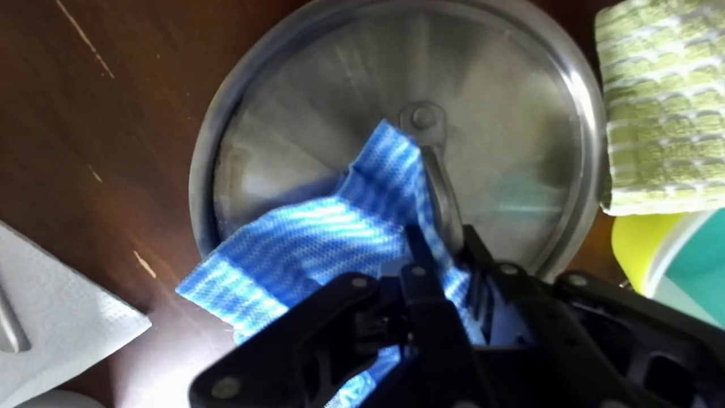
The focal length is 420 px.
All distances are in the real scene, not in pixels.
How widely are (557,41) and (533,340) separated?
0.504 ft

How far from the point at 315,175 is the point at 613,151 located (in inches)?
5.66

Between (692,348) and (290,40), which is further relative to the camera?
(290,40)

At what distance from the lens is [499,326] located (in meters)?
0.117

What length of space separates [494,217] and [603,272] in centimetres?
12.4

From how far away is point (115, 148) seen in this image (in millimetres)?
201

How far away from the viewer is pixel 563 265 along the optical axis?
233 millimetres

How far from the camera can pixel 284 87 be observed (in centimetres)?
19.5

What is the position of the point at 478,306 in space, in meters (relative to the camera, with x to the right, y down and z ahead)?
(0.037, 0.033, 0.137)

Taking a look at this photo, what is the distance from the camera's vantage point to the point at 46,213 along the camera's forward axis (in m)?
0.212

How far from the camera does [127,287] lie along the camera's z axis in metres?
0.240

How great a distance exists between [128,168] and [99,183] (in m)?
0.017

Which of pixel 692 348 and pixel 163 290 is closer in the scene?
pixel 692 348

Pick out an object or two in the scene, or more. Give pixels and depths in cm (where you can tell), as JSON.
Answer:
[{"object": "lid", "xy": [362, 102], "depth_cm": 20.2}, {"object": "blue cloth", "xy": [306, 244]}]

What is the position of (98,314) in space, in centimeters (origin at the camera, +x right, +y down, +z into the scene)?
(-15.7, 6.4, 24.4)

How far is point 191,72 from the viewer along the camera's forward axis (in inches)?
7.47

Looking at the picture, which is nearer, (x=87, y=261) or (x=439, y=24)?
(x=439, y=24)

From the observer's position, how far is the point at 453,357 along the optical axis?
0.274ft
